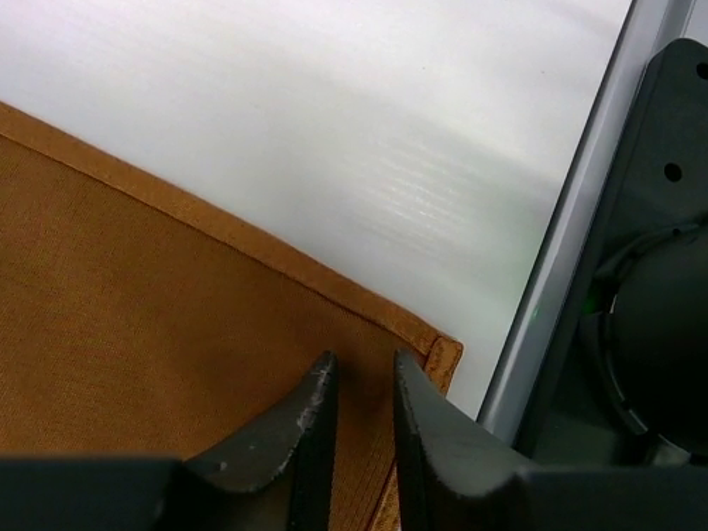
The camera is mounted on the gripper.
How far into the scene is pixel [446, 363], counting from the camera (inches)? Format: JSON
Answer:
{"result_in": 6.1}
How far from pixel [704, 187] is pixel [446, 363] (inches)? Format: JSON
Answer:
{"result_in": 4.0}
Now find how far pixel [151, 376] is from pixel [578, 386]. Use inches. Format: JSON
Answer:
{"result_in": 4.6}
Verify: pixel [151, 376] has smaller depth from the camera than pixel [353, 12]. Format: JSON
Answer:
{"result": true}
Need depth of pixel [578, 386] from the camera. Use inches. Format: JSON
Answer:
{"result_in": 6.0}
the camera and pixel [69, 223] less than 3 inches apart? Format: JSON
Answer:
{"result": false}
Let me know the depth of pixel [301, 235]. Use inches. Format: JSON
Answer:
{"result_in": 6.3}
